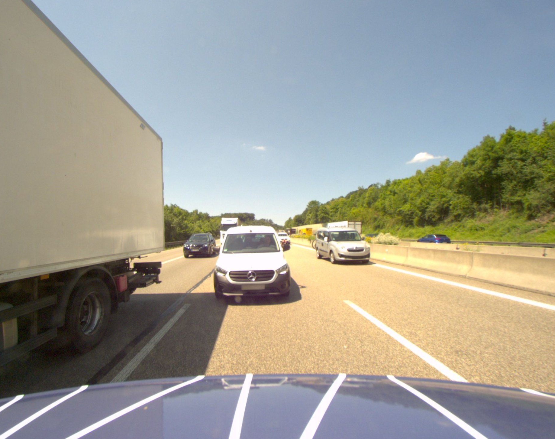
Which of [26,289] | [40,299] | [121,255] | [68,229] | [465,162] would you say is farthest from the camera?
[465,162]

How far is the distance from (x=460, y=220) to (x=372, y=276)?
4950cm

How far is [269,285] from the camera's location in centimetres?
617

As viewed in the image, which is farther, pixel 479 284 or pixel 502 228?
pixel 502 228

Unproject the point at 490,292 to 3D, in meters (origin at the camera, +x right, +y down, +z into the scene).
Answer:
(5.56, 1.97, 7.84)

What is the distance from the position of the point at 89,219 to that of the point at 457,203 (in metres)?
56.8

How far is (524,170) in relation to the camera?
40825 mm

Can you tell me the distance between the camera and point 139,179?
206 inches

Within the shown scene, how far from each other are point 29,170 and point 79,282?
1.46 meters

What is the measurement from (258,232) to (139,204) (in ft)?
13.0

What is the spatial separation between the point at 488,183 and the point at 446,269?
47282 mm

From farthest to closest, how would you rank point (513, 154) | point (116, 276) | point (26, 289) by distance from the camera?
point (513, 154) → point (116, 276) → point (26, 289)

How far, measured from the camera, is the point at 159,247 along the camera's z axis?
6.21 meters

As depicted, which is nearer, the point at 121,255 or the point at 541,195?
the point at 121,255

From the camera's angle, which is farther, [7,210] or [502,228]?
[502,228]

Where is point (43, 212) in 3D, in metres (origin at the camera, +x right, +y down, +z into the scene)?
(-2.50, -0.07, 2.67)

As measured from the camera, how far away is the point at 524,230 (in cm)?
3711

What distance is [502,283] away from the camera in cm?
784

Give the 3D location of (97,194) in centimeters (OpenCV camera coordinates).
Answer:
(-257, -35, 368)

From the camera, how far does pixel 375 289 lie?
26.4 ft

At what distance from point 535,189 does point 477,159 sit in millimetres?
13503

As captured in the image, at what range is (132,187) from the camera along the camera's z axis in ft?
15.9

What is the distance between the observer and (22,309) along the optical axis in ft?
8.82
